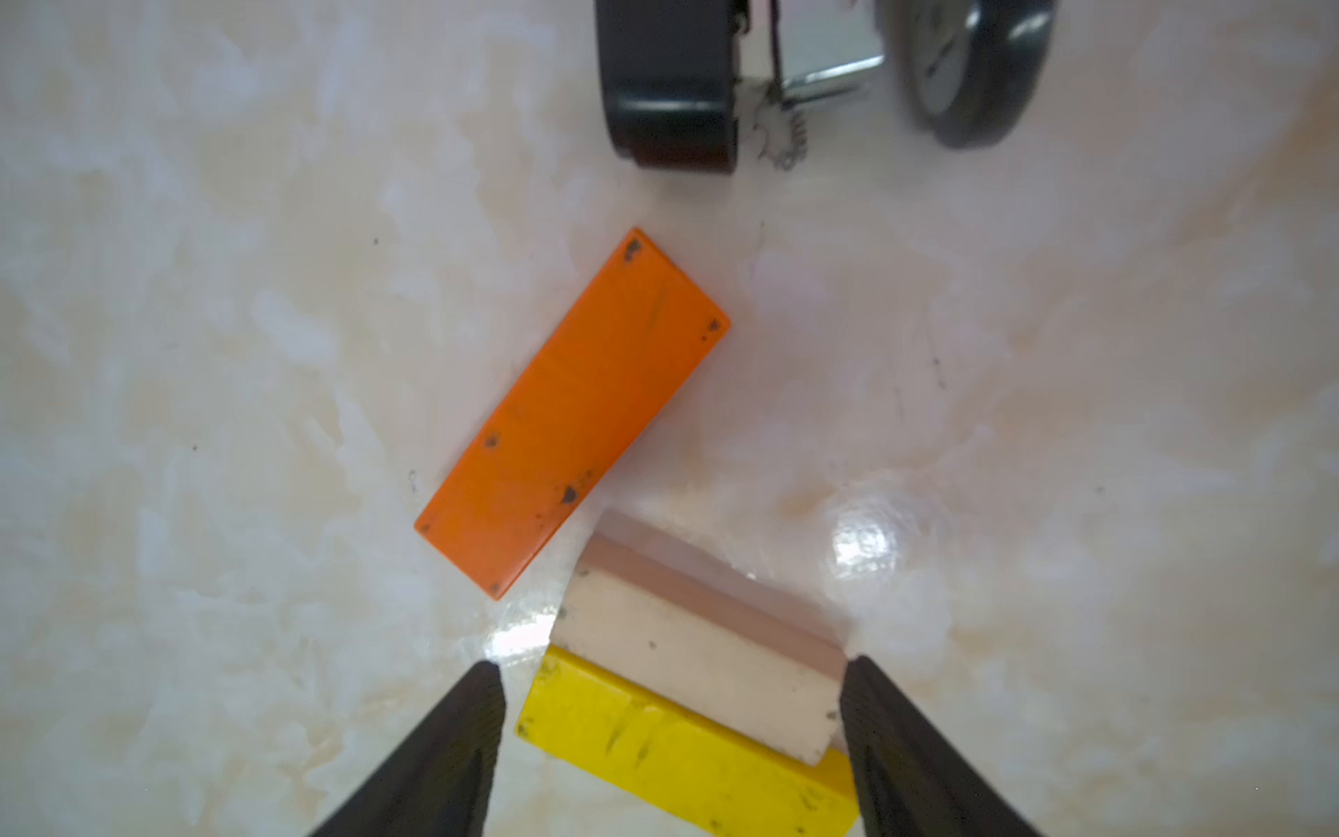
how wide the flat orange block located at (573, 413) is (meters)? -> 0.029
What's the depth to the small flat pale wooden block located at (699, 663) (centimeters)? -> 11.7
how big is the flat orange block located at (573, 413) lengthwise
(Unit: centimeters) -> 8.8
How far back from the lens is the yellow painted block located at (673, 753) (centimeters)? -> 12.1
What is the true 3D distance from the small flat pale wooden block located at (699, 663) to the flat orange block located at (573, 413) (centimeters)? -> 6.6
